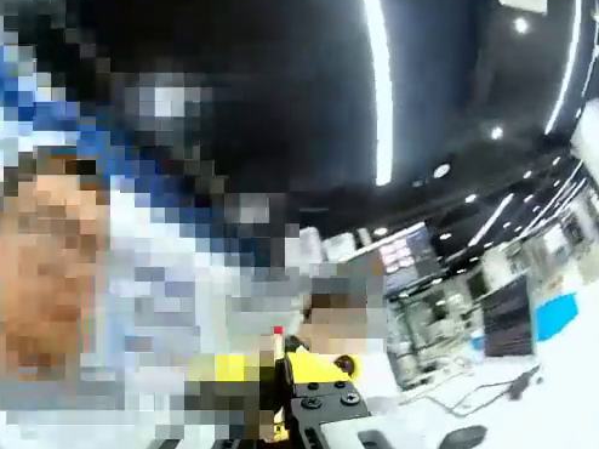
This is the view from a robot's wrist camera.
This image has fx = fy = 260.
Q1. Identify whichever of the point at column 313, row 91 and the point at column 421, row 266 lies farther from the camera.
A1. The point at column 313, row 91

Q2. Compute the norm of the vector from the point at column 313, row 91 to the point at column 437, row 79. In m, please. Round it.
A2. ~1.3 meters

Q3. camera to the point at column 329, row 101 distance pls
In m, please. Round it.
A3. ~2.0 meters

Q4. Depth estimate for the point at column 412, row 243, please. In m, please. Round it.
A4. ~1.5 meters

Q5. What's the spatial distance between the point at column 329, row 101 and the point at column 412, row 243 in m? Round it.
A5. ~1.4 meters

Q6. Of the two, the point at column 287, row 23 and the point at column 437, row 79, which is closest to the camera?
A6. The point at column 287, row 23

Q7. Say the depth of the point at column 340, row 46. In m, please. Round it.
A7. ~1.6 meters

